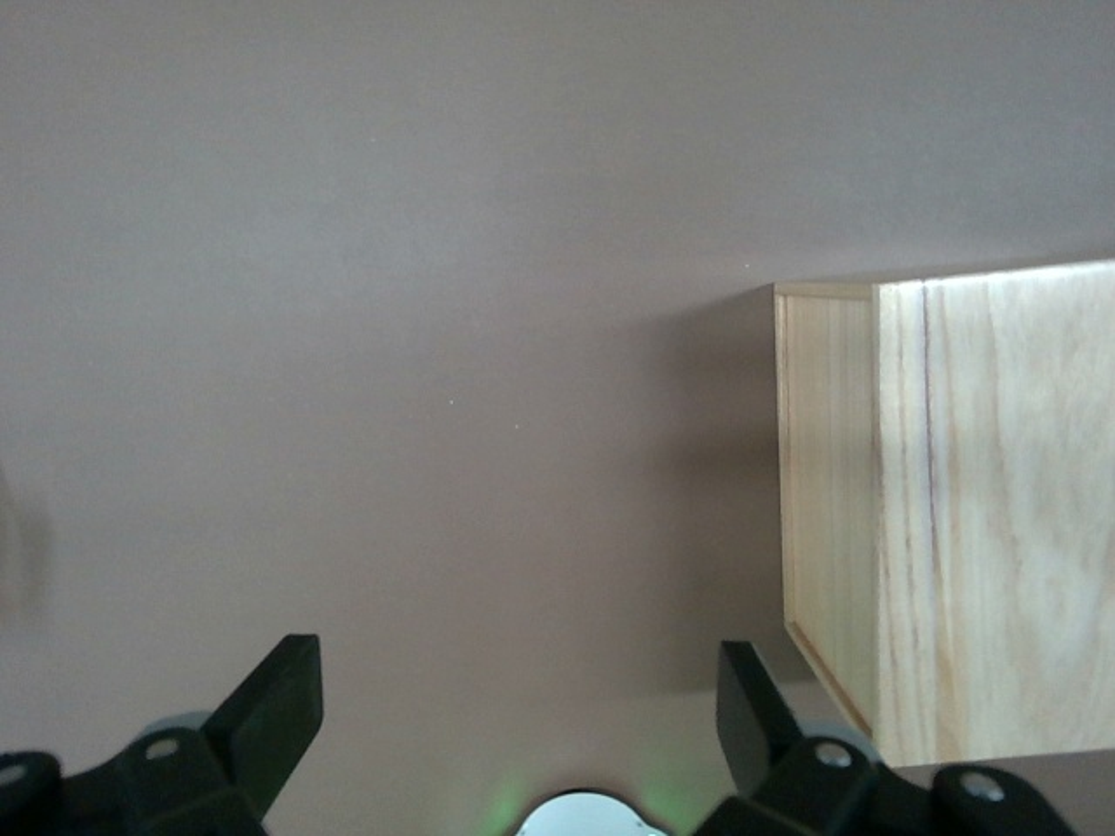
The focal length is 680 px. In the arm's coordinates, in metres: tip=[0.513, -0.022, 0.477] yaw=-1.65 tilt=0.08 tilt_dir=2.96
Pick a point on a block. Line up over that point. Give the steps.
Block: at (946, 404)
Spot straight below the gripper: (556, 407)
Offset right in the image ≈ 0.253 m
Offset up in the image ≈ 0.027 m
Image right, in the arm's axes = (cos(yaw), sin(yaw)) = (cos(-1.65), sin(-1.65)) = (-0.079, -0.997)
Image up, in the arm's axes = (-sin(yaw), cos(yaw)) = (0.997, -0.079)
Move = offset right × image right + offset up × image up = 0.253 × (-0.079, -0.997) + 0.027 × (0.997, -0.079) = (0.007, -0.254) m
Goal = tip + move = (0.513, -0.022) + (0.007, -0.254) = (0.520, -0.276) m
Distance to move = √(0.007² + (-0.254)²) = 0.254 m
Lined up already (within 0.02 m)? 0.254 ≥ 0.02, so no
